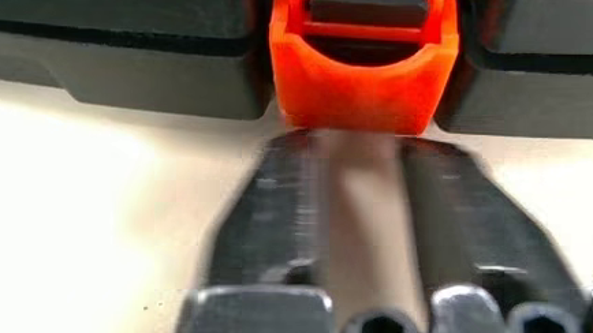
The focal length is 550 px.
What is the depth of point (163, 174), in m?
0.11
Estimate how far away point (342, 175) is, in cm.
11.0
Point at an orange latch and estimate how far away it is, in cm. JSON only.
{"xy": [327, 89], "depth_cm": 8.2}
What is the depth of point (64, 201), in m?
0.11
